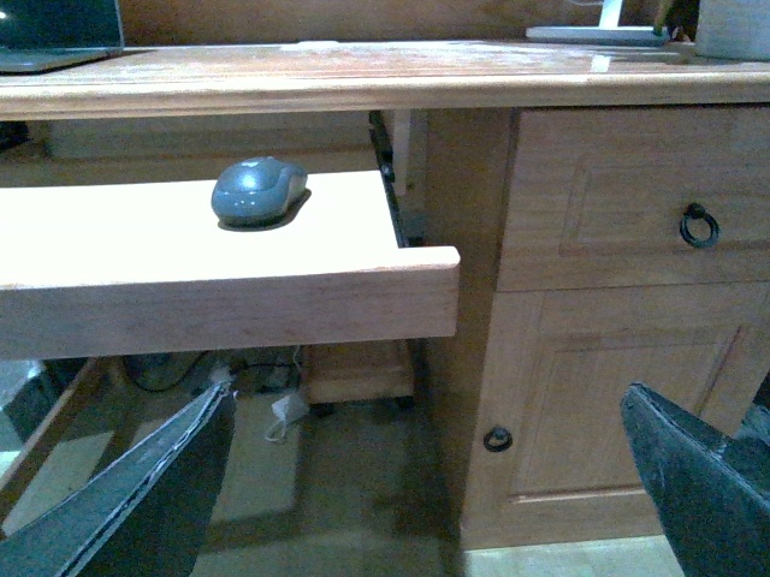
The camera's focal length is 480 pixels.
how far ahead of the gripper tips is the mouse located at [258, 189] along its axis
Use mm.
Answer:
245 mm.
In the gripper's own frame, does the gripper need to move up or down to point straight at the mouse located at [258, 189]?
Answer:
Down.
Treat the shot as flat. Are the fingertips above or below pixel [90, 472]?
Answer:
Above.
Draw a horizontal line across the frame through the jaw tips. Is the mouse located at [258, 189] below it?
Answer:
No.
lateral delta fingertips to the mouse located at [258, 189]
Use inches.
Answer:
Left: 3.8 in.
